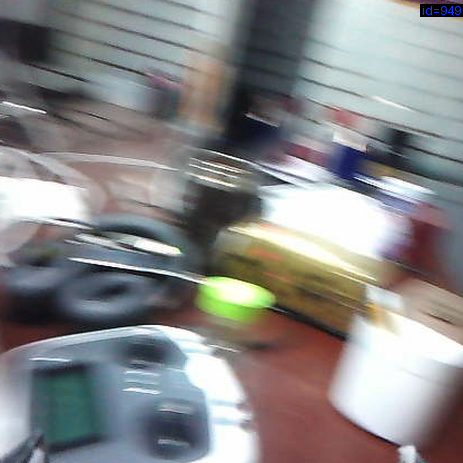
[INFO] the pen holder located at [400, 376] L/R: right
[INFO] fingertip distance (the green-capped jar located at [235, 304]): 38.0 centimetres
